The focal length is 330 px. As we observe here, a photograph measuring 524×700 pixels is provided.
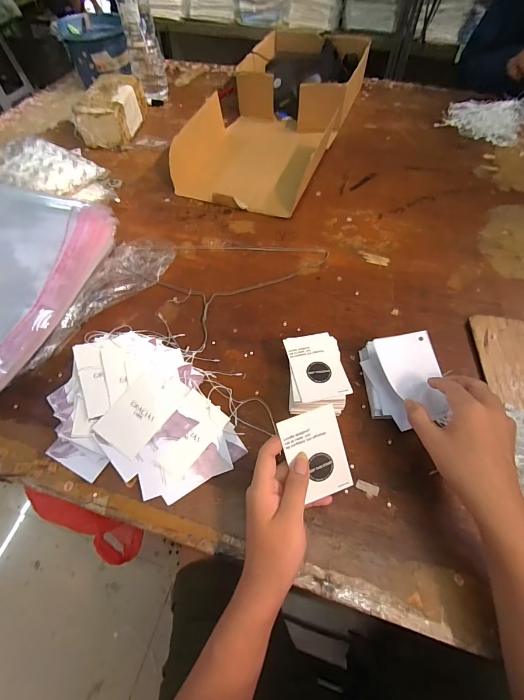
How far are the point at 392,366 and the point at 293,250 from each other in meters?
0.283

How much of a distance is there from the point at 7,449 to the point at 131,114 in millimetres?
760

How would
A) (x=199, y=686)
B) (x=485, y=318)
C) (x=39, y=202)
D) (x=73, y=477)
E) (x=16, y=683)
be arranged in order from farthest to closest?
(x=16, y=683)
(x=39, y=202)
(x=485, y=318)
(x=73, y=477)
(x=199, y=686)

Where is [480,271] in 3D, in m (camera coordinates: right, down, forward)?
(0.353, -0.127, 0.541)

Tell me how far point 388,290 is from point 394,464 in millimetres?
272

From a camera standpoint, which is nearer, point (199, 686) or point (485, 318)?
point (199, 686)

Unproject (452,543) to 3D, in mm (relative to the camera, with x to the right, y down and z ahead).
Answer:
(195, 198, 343)

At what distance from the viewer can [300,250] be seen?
57.9cm

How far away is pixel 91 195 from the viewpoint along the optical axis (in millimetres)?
655

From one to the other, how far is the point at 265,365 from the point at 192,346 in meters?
0.107

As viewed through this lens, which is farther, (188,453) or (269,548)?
(188,453)

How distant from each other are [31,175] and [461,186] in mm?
808

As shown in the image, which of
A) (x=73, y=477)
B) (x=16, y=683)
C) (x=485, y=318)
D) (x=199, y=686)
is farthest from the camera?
(x=16, y=683)

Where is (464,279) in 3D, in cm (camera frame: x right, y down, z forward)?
(32.2, -11.3, 53.3)

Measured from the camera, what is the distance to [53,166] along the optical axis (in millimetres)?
597

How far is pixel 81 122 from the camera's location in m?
0.719

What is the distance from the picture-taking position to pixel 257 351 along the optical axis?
1.547ft

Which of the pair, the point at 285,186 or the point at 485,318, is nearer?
the point at 485,318

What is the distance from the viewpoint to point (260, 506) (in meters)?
0.295

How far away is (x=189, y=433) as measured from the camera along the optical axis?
388 millimetres

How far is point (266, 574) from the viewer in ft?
0.893

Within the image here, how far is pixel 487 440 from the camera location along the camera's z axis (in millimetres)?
296

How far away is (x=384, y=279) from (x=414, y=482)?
314 mm
